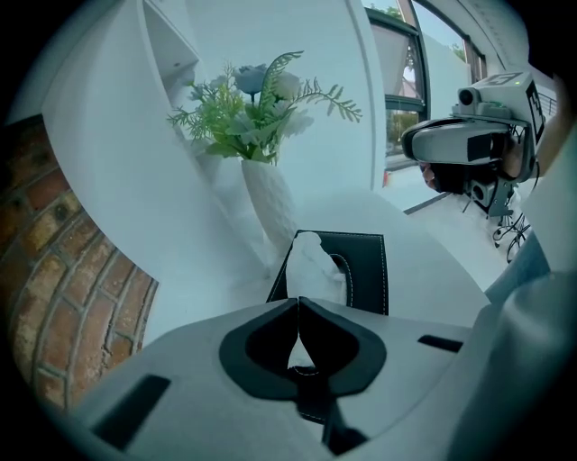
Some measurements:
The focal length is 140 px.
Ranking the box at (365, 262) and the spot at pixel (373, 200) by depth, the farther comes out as the spot at pixel (373, 200).
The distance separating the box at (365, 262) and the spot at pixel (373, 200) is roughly 0.31 m.
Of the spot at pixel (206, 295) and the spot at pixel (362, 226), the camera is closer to the spot at pixel (206, 295).
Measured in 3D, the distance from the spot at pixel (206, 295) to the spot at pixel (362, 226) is 0.40 m.
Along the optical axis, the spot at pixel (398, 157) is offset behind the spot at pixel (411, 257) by 0.92 m.
